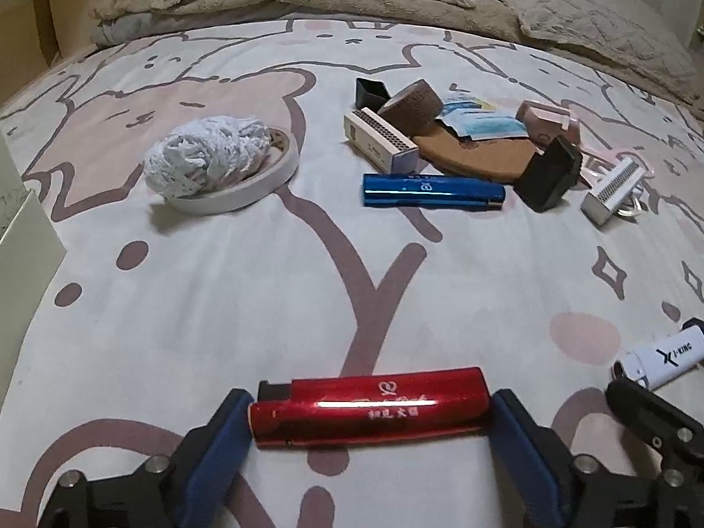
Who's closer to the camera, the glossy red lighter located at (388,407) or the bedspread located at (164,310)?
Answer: The glossy red lighter.
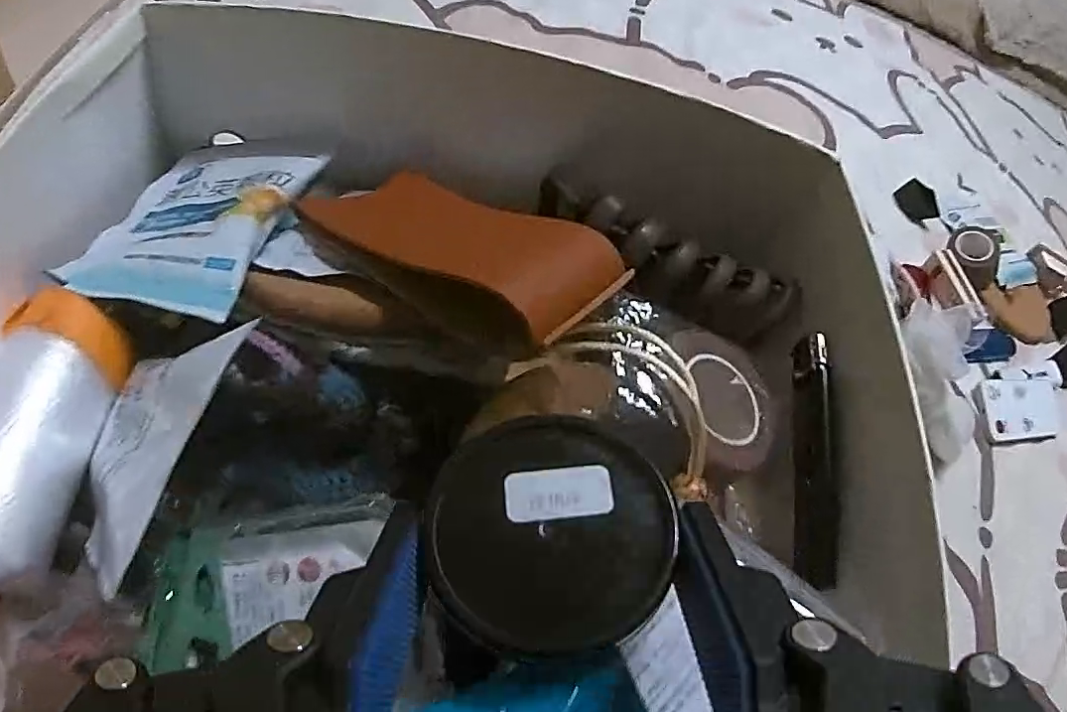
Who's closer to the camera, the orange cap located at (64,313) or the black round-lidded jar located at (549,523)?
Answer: The black round-lidded jar.
